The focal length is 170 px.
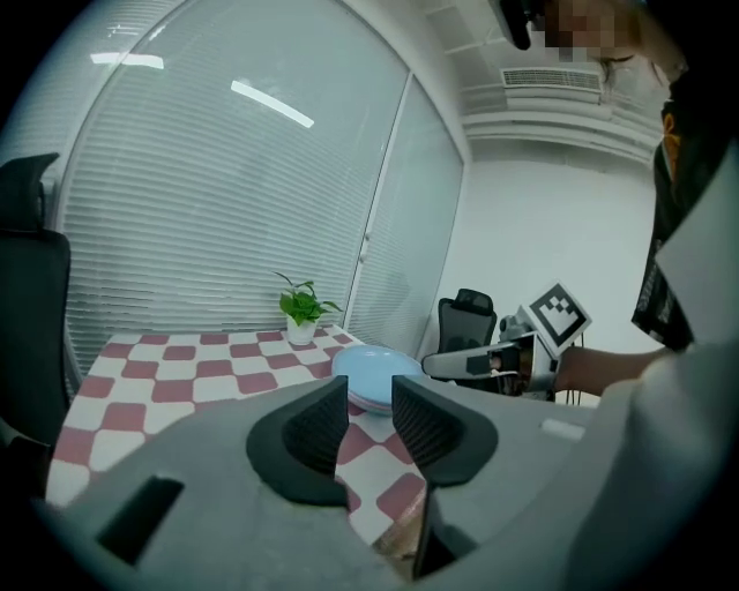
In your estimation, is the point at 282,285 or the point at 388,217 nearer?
the point at 282,285

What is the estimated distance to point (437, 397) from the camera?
7.6 centimetres

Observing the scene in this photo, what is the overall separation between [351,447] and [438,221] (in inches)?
59.32

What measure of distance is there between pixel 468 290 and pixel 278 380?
1.41 m

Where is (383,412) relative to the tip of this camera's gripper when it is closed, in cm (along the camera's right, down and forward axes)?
(2.0, 18.8, 19.6)

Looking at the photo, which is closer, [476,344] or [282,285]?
[282,285]

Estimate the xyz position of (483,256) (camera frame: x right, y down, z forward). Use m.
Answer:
(1.079, -0.335, 1.469)

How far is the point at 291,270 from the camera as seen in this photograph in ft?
2.00

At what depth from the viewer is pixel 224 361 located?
1.112 ft

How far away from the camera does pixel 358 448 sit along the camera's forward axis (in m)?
0.23

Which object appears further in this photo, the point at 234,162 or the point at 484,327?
the point at 484,327

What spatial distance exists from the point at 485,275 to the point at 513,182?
106.2cm

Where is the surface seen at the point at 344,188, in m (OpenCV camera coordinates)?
(-0.105, -0.434, 0.664)

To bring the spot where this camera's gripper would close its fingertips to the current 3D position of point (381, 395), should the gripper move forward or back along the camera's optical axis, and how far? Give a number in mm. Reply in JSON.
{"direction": "forward", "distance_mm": 273}

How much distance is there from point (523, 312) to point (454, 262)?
1.63m

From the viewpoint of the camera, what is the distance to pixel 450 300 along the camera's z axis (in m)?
1.36

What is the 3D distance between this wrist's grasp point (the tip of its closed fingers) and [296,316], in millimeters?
429

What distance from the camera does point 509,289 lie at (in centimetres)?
132.9

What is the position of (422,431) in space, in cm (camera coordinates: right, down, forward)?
(2.8, 7.6, 7.8)

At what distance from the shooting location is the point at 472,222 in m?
1.53

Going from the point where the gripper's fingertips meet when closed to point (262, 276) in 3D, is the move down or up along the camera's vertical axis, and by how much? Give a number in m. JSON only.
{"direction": "up", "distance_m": 0.106}

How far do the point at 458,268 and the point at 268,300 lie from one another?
161.6 centimetres

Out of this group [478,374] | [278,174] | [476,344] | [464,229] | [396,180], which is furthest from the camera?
[464,229]

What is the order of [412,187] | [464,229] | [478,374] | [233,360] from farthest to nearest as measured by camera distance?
[464,229]
[412,187]
[233,360]
[478,374]

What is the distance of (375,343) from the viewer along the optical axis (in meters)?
1.11

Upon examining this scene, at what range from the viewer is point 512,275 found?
52.04 inches

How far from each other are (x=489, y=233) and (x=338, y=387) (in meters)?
1.89
